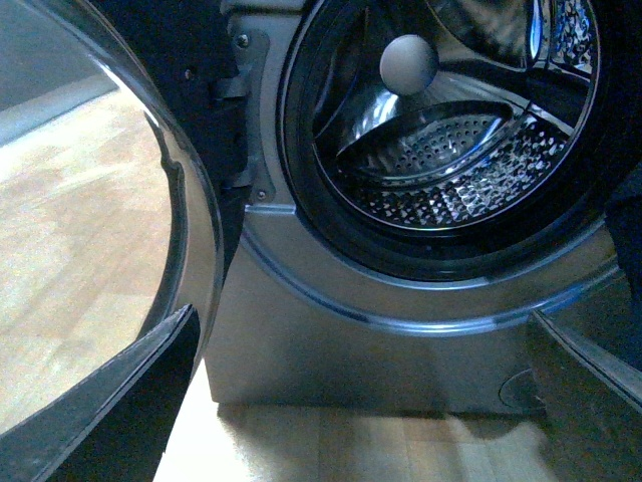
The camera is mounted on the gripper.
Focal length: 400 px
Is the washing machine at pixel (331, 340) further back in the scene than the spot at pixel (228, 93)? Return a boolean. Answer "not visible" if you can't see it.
True

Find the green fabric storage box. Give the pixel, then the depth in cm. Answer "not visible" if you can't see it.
not visible

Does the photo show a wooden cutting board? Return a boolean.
False

